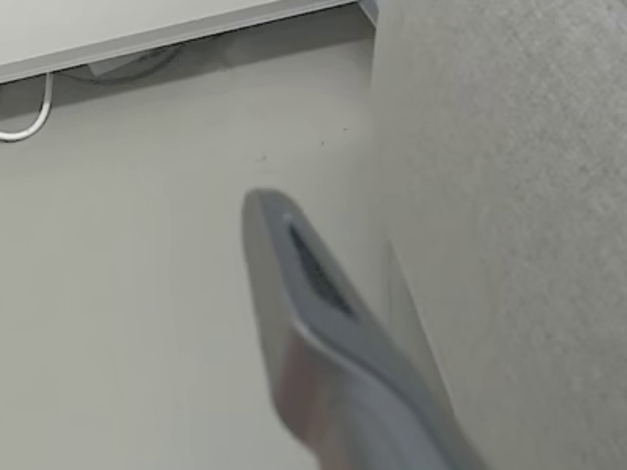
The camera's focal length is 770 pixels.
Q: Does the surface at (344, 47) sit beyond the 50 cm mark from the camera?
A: yes
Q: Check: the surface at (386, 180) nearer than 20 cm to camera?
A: no
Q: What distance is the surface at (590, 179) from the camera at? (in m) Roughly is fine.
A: 0.25 m
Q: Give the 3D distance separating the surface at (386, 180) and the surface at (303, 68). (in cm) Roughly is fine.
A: 35 cm
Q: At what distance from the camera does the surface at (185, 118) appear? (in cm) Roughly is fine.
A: 73 cm
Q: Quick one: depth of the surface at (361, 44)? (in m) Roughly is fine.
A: 0.79 m
